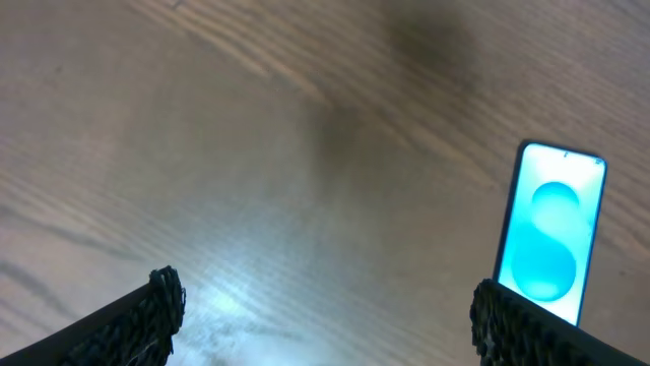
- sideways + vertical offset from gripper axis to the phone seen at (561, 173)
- The gripper should go 20.0 cm to the right and 4.3 cm down.
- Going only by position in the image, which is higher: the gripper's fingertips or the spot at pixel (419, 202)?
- In the image, the spot at pixel (419, 202) appears higher than the gripper's fingertips.
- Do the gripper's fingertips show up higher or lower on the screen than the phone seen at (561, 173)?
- In the picture, the gripper's fingertips appear lower than the phone seen at (561, 173).
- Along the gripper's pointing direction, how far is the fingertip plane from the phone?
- I'd say 18.5 cm.
